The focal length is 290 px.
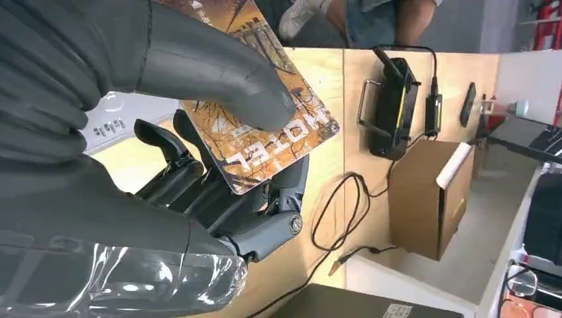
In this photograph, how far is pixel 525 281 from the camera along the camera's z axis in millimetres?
566

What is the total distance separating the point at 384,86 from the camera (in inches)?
21.14

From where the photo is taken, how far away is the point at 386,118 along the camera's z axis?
52.3cm

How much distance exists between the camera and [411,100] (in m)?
0.547

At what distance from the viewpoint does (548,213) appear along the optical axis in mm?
717

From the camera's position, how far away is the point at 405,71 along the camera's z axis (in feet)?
1.641

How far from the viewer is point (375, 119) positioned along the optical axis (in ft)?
1.883
